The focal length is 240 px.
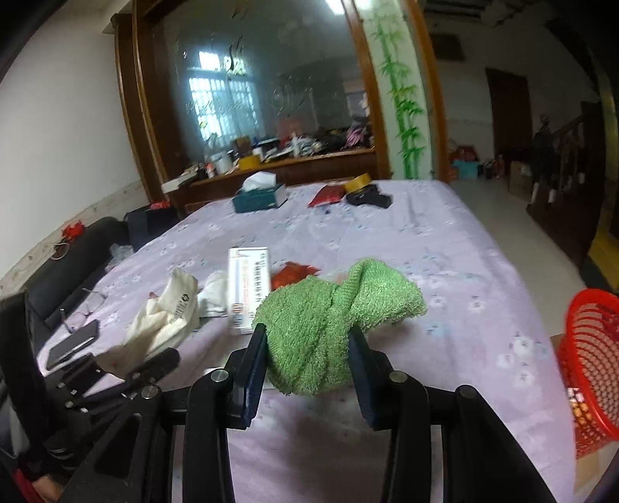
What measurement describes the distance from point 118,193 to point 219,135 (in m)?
0.925

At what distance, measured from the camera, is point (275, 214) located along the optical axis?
61.6cm

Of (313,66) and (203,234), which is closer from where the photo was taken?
(203,234)

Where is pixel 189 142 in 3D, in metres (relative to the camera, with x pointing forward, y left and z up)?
(1.284, 0.761, 0.715)

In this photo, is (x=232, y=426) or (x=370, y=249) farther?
(x=370, y=249)

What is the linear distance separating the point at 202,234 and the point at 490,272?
643 mm

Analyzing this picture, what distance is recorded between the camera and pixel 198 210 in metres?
0.866

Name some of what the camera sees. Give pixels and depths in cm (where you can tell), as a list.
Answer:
- red mesh basket [595, 365]
- cream bag [162, 317]: 16.4 cm
- bunched green cloth [333, 322]: 11.7 cm

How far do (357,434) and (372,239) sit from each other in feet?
1.038

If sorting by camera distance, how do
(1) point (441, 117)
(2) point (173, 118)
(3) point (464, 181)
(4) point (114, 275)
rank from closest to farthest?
(4) point (114, 275)
(1) point (441, 117)
(2) point (173, 118)
(3) point (464, 181)

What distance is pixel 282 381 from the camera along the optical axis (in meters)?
0.103

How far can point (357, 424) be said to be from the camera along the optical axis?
14.5 centimetres

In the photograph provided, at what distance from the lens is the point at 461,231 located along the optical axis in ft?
1.189

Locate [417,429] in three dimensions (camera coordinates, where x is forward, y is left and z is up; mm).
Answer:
(47, -30, -48)

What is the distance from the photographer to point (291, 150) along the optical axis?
3.274ft

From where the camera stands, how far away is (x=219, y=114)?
1.117 m

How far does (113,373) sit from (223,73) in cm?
140.2

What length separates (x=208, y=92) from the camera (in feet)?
3.476
